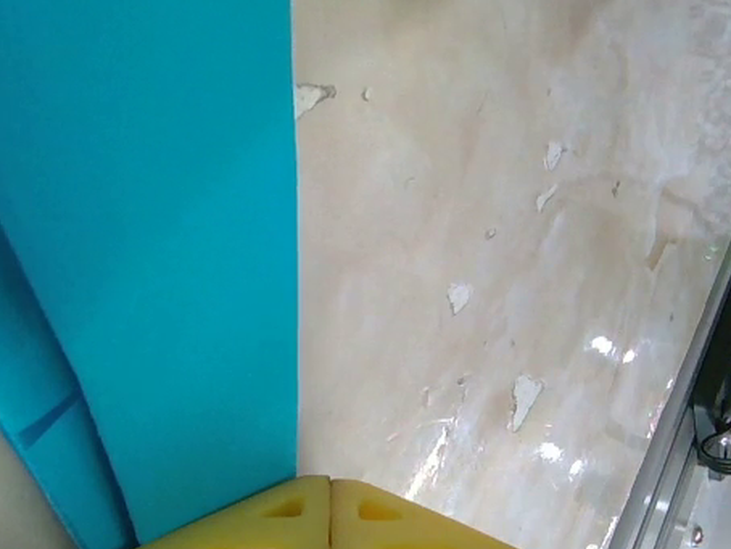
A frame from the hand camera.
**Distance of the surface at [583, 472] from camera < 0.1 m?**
no

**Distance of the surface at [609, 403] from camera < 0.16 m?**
no

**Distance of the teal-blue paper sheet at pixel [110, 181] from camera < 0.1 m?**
yes

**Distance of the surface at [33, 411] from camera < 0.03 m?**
no

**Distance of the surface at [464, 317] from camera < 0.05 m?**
no

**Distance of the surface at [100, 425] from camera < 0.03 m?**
no

